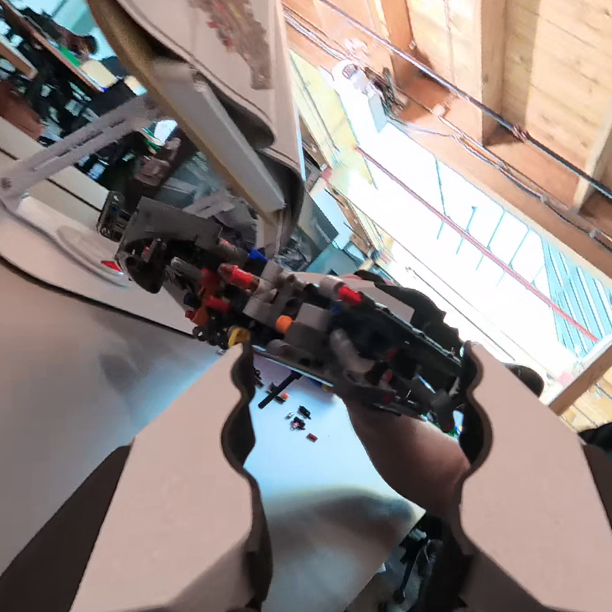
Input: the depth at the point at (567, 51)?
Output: 3.481 metres
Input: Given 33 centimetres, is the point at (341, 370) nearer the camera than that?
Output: yes
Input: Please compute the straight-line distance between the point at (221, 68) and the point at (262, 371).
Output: 0.342 metres
